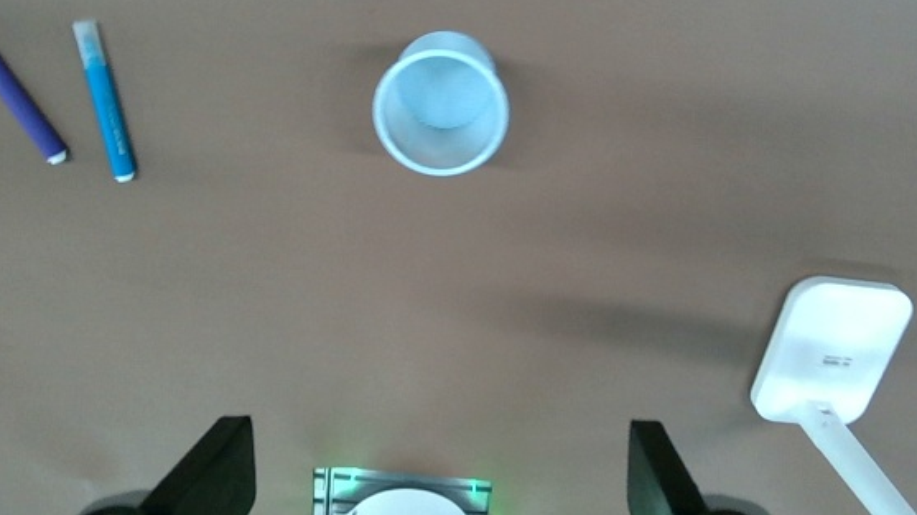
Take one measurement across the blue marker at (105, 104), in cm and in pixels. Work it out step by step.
Actual size ≈ 13.1 cm
Endpoints: (83, 21), (127, 180)
Size in the image = √((127 − 83)² + (180 − 21)²) = 165 px
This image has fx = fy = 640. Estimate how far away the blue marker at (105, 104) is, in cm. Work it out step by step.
Distance from the camera = focal length × actual size / size in the image = 640 × 13.1 / 165 = 50.8 cm
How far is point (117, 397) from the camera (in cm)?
64.8
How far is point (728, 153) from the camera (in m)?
0.555
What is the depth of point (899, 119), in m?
0.545
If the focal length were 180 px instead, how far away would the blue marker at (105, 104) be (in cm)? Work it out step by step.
Distance from the camera = focal length × actual size / size in the image = 180 × 13.1 / 165 = 14.3 cm
